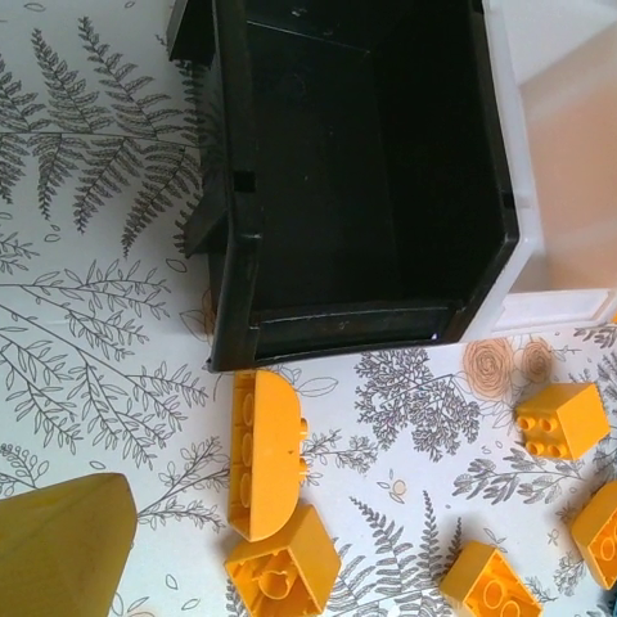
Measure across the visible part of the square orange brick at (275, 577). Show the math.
True size ≈ 4.1 cm
Opposite edges: (241, 596), (333, 545)
Size in pixels = √((333 − 241)² + (596 − 545)²) = 105 px
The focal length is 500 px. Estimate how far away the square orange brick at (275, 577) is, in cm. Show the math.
Depth = focal length × true size / size in pixels = 500 × 4.1 / 105 = 19.5 cm
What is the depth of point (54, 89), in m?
0.199
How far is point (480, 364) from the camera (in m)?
0.293
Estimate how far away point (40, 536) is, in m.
0.069
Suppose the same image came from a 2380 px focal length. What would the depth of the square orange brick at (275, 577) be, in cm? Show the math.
Depth = focal length × true size / size in pixels = 2380 × 4.1 / 105 = 92.9 cm
